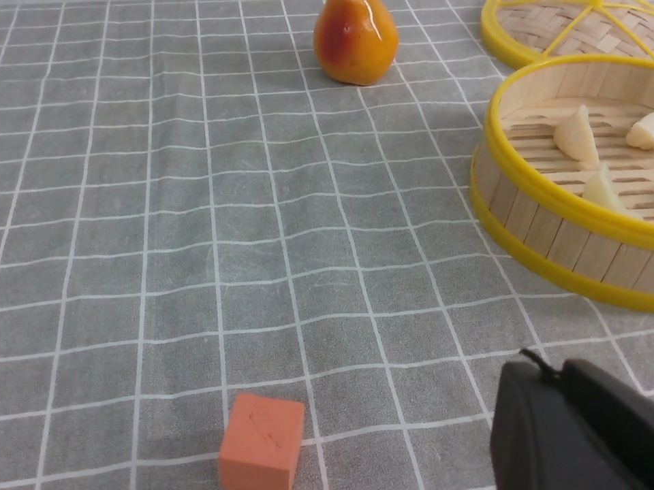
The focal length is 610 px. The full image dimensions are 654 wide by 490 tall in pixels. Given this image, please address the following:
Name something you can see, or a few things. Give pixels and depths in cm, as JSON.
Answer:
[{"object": "steamer", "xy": [584, 217], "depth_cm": 37.7}]

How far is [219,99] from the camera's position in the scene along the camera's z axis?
562 mm

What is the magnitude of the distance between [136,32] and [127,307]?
1.261 ft

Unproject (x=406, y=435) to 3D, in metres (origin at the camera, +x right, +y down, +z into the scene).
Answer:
(0.043, 0.103, 0.331)

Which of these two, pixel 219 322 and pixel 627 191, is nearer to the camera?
pixel 219 322

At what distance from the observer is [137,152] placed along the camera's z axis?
499mm

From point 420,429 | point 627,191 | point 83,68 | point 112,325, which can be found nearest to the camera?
point 420,429

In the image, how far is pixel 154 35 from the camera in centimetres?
65.0

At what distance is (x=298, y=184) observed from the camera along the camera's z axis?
48.2 cm

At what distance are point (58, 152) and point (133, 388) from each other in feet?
0.801

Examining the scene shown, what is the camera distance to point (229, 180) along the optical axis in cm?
47.9

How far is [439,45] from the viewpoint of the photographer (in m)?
0.663

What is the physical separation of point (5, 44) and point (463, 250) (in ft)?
1.645

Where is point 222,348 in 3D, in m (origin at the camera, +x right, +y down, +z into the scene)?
(-0.062, 0.062, 0.364)

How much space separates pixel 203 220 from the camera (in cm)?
44.3

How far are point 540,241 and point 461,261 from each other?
0.052 meters

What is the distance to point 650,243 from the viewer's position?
36.8 centimetres

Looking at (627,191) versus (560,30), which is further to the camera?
(560,30)
